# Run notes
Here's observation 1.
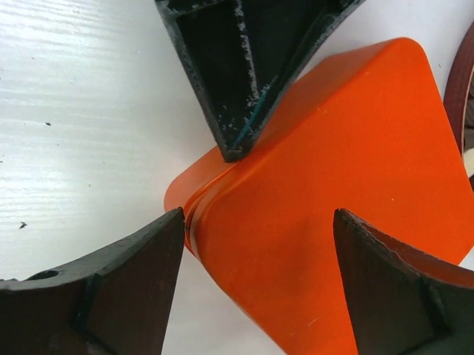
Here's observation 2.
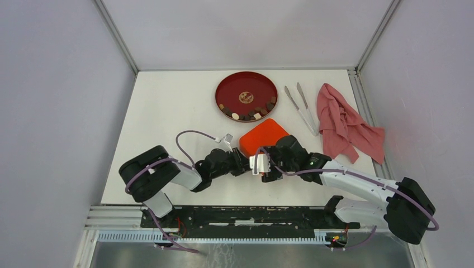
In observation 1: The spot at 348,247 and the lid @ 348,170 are 2.6 inches apart.
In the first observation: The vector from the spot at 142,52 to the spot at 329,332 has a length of 7.9 inches.
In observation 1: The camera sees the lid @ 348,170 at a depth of 6.9 inches.
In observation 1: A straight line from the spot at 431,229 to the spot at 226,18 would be 7.8 inches long.
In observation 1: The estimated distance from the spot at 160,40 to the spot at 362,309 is 7.0 inches.
